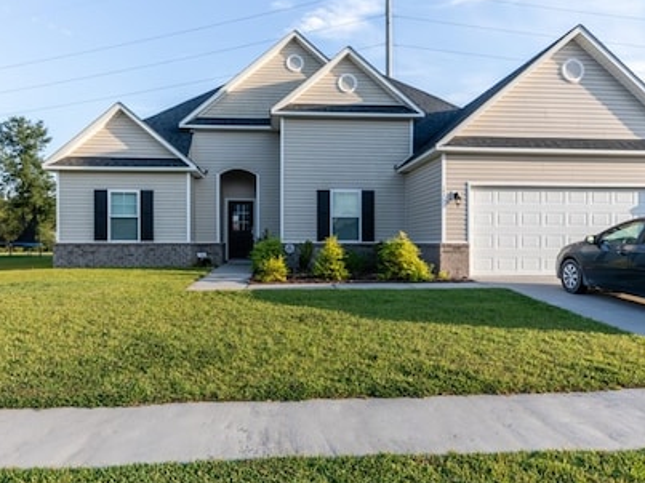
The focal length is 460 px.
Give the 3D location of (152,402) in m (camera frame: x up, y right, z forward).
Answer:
(-1.29, -1.36, 3.68)

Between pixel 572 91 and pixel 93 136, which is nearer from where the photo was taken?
pixel 572 91

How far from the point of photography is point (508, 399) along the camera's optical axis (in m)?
3.73

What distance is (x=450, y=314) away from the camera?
661 cm

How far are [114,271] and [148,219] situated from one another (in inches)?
88.6

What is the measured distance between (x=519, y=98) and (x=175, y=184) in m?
10.3

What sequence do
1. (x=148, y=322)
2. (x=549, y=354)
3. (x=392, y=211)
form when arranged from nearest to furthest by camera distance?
(x=549, y=354)
(x=148, y=322)
(x=392, y=211)

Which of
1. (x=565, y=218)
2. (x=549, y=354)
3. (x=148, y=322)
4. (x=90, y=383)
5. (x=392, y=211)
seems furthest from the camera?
(x=392, y=211)

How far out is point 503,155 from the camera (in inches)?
432

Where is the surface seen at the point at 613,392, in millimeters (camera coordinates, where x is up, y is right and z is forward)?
(-1284, 2477, 3865)

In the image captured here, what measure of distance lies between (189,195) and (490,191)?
29.7 feet

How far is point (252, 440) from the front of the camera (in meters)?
3.05

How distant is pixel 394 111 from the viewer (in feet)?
44.7

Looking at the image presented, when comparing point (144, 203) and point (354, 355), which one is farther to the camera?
point (144, 203)

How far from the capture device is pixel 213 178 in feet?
51.1

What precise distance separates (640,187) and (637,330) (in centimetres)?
686

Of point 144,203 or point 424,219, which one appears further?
point 144,203

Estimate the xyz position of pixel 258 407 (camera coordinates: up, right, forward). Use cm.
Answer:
(-130, -50, 361)

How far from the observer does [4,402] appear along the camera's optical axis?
3.69 metres

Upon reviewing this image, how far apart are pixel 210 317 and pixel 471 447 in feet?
14.1

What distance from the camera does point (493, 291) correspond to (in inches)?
339

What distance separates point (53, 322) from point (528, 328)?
20.4 feet

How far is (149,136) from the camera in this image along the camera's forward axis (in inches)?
565
